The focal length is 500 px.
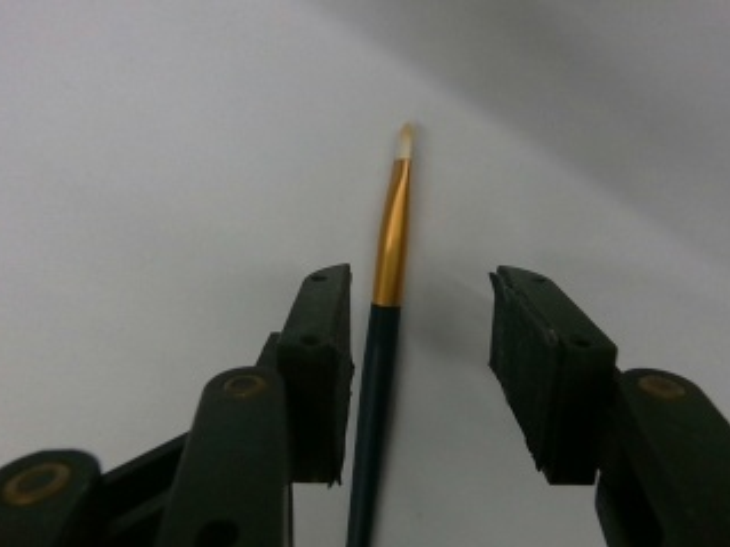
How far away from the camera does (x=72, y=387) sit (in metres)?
0.136

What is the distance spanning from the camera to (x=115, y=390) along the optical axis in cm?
13.5

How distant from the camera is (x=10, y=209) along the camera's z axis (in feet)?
0.428

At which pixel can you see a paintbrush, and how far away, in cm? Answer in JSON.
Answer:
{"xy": [385, 344], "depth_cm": 12.3}

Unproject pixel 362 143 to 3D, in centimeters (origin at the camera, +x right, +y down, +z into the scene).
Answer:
(0.0, -3.2, 12.1)

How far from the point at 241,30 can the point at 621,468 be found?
118 millimetres

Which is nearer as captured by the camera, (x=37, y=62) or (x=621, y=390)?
(x=621, y=390)

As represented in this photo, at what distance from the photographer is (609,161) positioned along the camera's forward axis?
116mm

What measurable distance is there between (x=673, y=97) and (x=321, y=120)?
0.083 meters

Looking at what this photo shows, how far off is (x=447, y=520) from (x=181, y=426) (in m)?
0.076

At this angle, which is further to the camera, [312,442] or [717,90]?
[717,90]

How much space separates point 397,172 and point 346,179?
0.041 feet

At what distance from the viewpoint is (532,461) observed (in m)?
0.128

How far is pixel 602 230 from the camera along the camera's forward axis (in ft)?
0.389

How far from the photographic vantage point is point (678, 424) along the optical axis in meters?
0.060

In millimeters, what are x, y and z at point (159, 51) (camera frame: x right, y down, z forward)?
(-50, -54, 121)

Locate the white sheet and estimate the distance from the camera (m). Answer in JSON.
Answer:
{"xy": [69, 172], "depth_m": 0.128}

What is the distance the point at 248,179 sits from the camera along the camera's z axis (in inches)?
4.89
